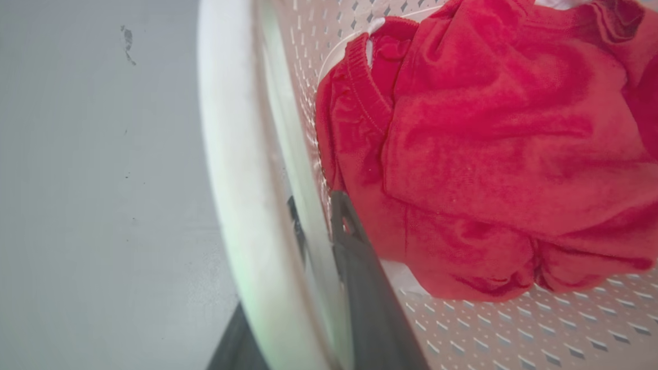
Tell me which of pixel (x=191, y=106) and pixel (x=532, y=148) sits nearer to the lens.
Answer: pixel (x=532, y=148)
Along the viewing direction, how far away is pixel (x=121, y=174)?
Answer: 32.0 cm
Pixel (x=508, y=75) and pixel (x=51, y=63): which is further from the camera?
Answer: pixel (x=51, y=63)
